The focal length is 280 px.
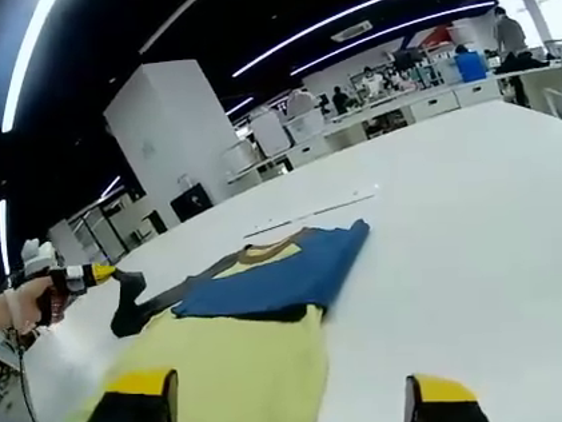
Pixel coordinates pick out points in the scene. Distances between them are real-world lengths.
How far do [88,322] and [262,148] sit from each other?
2256 mm

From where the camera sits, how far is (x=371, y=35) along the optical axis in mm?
5012

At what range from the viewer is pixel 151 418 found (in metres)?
0.061

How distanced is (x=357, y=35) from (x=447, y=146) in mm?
6014

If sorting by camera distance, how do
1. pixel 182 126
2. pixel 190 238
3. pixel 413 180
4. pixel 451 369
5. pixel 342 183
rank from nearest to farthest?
pixel 451 369, pixel 413 180, pixel 342 183, pixel 190 238, pixel 182 126

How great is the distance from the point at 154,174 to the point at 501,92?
11.725ft

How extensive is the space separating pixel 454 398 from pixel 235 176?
2867 mm

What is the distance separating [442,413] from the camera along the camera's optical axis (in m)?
0.060

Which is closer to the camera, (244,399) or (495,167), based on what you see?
(244,399)

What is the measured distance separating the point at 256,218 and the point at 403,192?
0.405 metres

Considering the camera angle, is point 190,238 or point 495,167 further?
point 190,238

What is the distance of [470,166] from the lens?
1.209ft

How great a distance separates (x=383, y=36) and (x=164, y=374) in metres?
6.629

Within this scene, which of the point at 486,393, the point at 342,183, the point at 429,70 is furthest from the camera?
the point at 429,70

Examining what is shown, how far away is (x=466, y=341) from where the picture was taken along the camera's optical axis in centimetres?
13.7

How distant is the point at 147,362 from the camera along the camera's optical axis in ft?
0.978

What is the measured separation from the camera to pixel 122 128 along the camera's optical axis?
3.008m

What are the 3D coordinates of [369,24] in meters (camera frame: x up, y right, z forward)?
(4.028, 1.804, 4.828)

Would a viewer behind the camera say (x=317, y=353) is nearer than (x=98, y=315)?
Yes

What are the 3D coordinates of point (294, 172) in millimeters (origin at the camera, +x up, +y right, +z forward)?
(151, 52, 1105)

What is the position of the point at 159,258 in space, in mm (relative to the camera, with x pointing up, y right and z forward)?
(-161, -435, 929)

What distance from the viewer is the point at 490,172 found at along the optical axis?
12.39 inches

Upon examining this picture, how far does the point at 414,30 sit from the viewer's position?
4.655 meters
